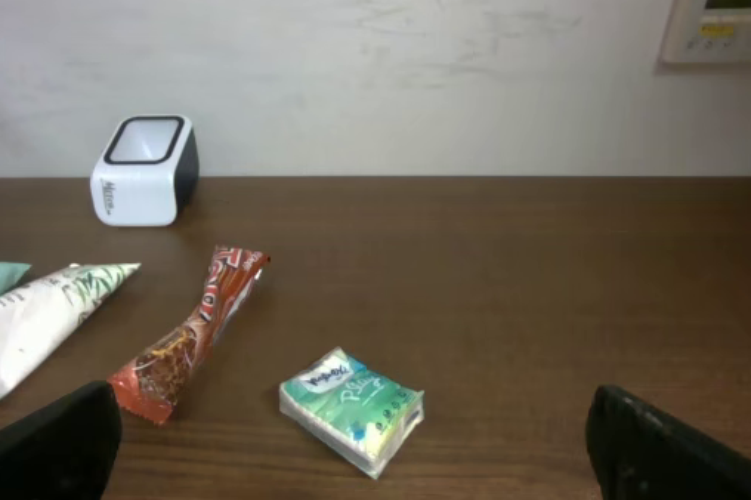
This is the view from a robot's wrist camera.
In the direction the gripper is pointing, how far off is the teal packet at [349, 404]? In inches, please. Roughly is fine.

5

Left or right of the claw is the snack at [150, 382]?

left

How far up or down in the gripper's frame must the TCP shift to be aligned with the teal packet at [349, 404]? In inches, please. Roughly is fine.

5 down

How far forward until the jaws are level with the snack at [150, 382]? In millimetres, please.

165

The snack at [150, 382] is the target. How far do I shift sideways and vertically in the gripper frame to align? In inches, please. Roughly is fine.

5 left / 6 down

